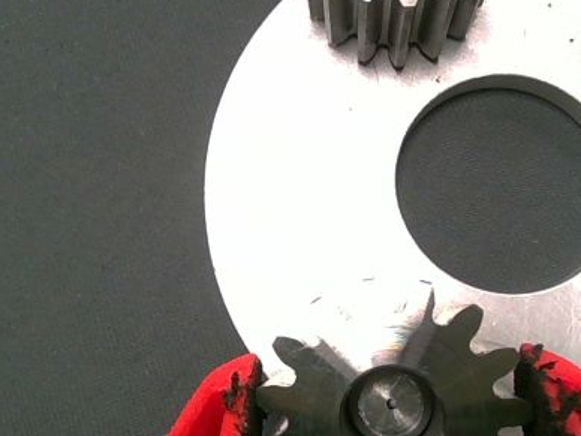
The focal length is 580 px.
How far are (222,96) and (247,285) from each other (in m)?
0.045

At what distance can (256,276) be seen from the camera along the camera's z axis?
0.130 meters

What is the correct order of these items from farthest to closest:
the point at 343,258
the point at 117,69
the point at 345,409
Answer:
1. the point at 117,69
2. the point at 343,258
3. the point at 345,409

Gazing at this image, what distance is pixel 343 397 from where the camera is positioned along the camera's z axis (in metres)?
0.085

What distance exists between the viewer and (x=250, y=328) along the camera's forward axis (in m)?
0.128

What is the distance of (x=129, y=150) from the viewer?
0.475 feet

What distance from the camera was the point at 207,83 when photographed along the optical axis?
146 millimetres

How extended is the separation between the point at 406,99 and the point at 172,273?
6.8cm

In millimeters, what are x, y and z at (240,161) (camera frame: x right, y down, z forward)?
(-11, -13, 135)

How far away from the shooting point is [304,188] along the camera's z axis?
13.3cm

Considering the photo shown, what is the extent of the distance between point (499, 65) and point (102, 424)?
0.124m

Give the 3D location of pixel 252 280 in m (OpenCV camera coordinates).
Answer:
(-0.008, 0.014, 0.130)

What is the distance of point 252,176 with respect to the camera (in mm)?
134

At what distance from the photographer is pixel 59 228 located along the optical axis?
0.143m

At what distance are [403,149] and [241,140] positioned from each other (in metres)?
0.038

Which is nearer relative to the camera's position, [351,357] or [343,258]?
[351,357]

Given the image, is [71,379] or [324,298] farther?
[71,379]

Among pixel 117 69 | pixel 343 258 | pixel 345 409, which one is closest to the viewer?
pixel 345 409

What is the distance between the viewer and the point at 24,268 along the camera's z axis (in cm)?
14.2

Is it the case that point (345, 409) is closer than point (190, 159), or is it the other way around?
point (345, 409)

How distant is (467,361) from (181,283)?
0.242 feet

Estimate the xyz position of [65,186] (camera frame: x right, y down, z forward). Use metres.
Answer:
(-0.054, -0.008, 0.145)
